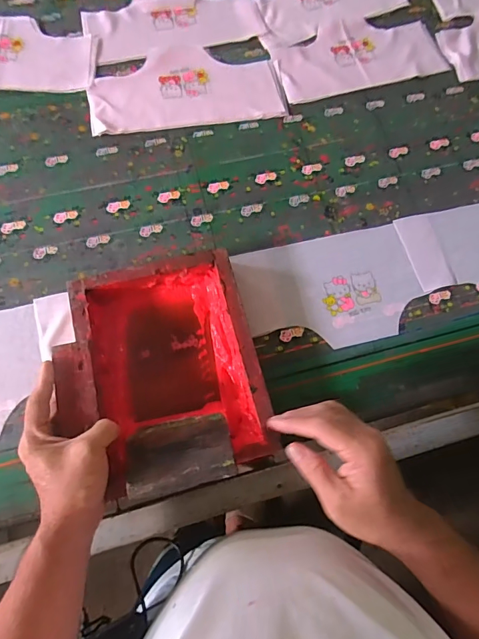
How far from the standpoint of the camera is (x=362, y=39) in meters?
0.74

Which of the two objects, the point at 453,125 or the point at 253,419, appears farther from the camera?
the point at 453,125

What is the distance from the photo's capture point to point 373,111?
694 mm

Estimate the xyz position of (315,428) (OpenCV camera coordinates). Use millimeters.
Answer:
(69, 99, 366)

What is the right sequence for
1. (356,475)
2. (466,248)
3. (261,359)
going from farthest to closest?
(466,248) > (261,359) > (356,475)

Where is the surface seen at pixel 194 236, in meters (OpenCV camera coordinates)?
(-0.066, -0.122, 0.595)

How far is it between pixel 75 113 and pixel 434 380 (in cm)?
68.9

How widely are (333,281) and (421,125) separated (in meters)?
0.35

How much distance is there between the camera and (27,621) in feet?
1.10

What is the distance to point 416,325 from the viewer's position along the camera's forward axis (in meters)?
0.57

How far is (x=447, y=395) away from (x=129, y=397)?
436 millimetres

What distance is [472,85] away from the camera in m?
0.73

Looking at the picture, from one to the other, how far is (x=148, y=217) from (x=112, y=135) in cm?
15.7

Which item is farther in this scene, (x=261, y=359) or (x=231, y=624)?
(x=261, y=359)

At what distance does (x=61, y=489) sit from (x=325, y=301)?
0.40 meters

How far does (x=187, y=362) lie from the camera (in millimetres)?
533

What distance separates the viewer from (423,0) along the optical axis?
798 millimetres

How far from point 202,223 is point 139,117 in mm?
218

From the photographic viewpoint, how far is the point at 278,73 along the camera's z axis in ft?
2.29

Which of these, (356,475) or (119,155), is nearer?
(356,475)

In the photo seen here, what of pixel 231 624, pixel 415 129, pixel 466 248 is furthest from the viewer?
pixel 415 129

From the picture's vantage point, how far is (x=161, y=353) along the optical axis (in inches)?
20.93

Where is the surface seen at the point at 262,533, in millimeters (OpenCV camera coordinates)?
(24, 226, 427)
